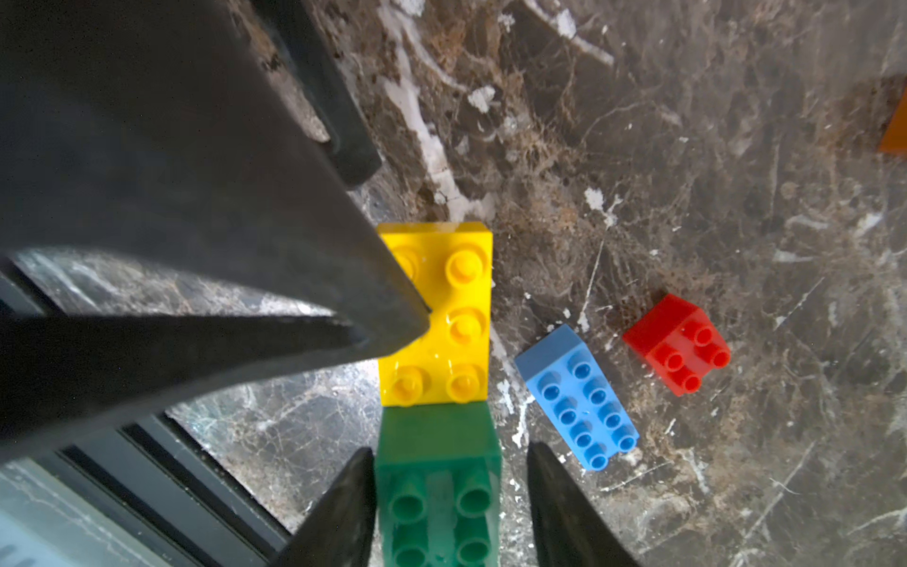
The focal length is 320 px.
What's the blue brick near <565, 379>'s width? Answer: Approximately 3.1 centimeters
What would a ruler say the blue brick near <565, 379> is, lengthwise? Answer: Approximately 6.7 centimeters
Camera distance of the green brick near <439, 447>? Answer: Approximately 8.2 centimeters
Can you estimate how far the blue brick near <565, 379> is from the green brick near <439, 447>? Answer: Approximately 8.4 centimeters
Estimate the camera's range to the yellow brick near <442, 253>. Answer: Approximately 8.1 centimeters
